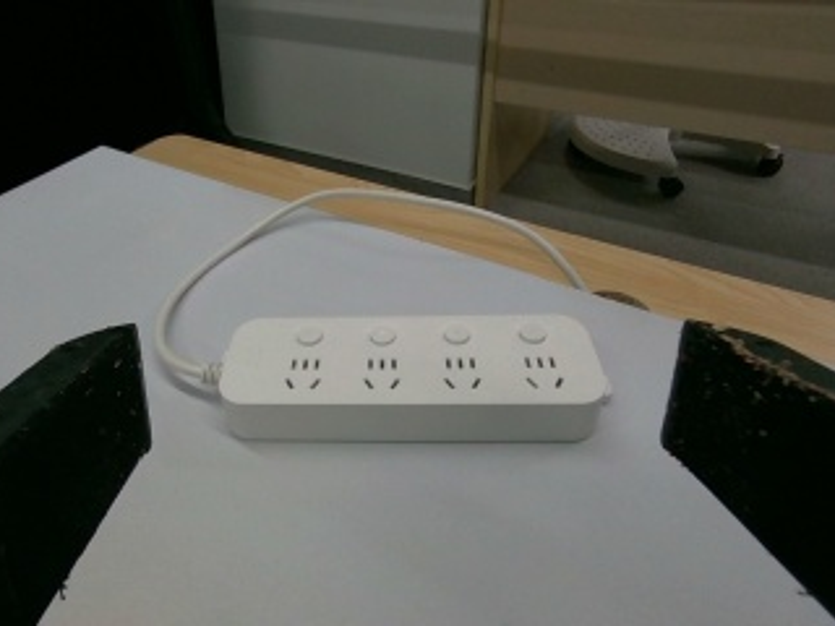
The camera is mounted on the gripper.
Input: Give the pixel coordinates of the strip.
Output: (408, 379)
